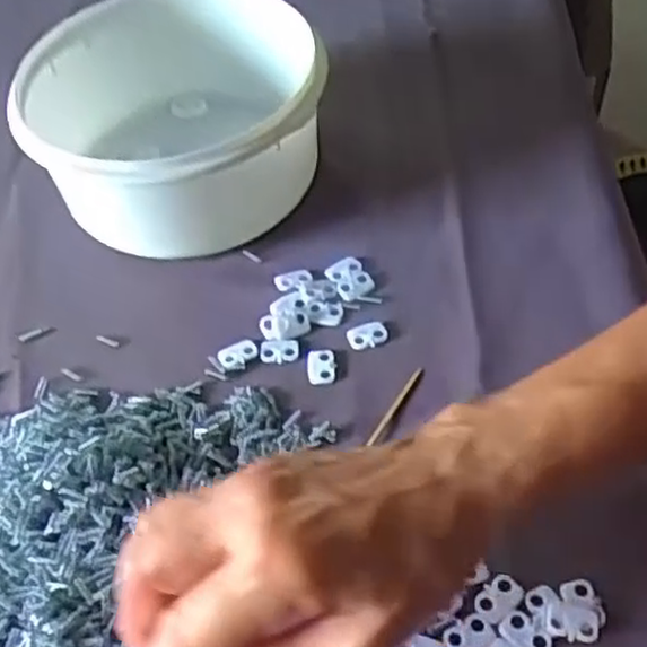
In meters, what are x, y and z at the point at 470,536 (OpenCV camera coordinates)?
(0.045, 0.066, 0.262)

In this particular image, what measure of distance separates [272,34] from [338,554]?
32.2cm

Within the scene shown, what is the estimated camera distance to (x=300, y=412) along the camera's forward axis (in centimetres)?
38.3

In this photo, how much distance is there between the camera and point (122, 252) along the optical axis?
447 millimetres

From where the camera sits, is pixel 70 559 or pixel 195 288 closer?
pixel 70 559

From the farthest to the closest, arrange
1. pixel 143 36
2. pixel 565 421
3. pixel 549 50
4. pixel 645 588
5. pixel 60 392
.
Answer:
pixel 549 50, pixel 143 36, pixel 60 392, pixel 645 588, pixel 565 421

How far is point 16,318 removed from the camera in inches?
16.73

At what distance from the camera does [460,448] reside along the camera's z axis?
27.3 cm

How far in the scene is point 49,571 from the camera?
335 millimetres

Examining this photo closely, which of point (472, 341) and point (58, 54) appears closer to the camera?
point (472, 341)

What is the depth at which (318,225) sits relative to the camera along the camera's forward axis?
451mm

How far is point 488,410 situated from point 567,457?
3.0cm

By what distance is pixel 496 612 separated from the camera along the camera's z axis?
12.66 inches

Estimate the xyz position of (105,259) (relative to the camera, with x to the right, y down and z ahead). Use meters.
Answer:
(-0.116, -0.034, 0.447)

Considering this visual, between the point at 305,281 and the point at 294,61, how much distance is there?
13.6 cm

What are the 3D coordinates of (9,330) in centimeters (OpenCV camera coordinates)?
(-15.8, 0.3, 42.3)

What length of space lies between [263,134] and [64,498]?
0.599 ft

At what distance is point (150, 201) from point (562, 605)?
25.0cm

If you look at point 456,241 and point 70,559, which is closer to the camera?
point 70,559

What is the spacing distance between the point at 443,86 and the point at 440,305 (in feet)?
0.72

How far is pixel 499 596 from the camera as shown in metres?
0.33

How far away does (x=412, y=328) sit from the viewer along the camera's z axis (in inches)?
16.09

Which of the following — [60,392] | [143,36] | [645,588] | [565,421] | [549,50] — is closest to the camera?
[565,421]
